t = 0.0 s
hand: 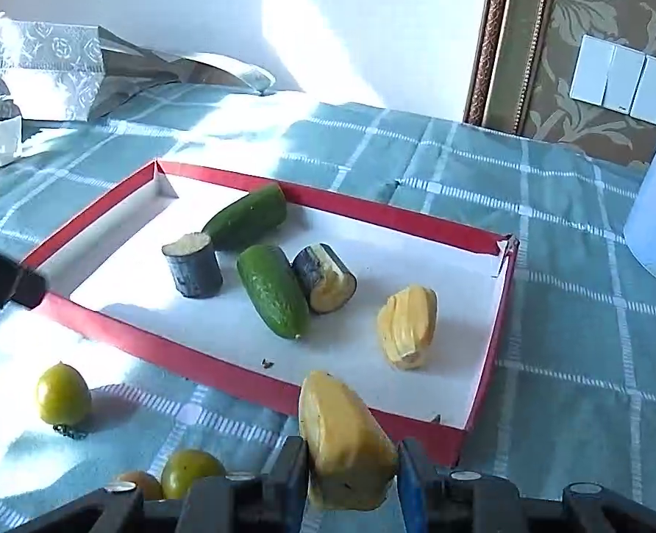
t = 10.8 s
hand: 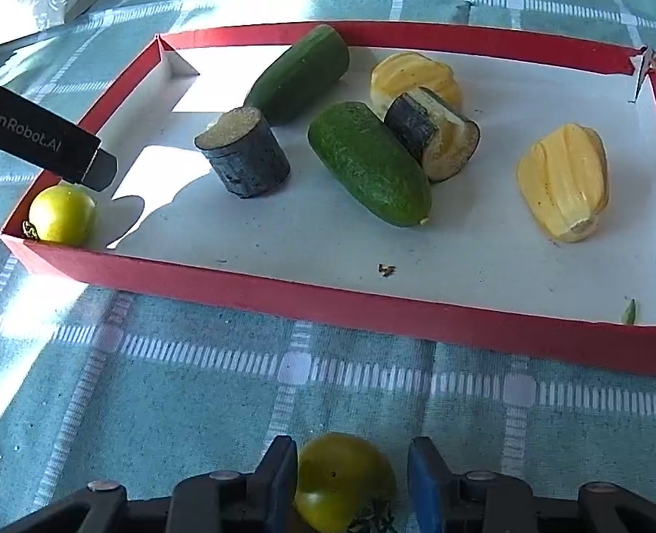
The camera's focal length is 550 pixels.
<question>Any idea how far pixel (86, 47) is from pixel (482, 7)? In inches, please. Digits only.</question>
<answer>13.1</answer>
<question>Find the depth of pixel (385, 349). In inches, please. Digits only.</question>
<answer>8.5</answer>
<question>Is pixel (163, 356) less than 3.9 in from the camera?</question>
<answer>No</answer>
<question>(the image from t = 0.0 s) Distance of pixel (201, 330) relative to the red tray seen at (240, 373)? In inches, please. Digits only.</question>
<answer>2.9</answer>
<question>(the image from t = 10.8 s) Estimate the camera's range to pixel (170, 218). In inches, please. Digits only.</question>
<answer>10.7</answer>
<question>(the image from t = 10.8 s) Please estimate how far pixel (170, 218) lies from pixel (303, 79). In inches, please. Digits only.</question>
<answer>4.1</answer>
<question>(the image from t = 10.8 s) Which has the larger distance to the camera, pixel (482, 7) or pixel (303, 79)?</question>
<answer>pixel (482, 7)</answer>
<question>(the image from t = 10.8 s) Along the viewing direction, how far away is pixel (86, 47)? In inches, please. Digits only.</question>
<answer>17.0</answer>
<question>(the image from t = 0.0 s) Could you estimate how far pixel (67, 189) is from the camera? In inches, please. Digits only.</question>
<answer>19.4</answer>
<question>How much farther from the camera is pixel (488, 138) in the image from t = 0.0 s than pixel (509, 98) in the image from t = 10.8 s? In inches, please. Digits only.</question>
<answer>13.9</answer>
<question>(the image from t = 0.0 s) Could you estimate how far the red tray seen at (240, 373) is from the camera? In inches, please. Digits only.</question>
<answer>11.3</answer>
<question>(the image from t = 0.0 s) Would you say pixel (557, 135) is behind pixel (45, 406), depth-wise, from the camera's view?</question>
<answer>Yes</answer>
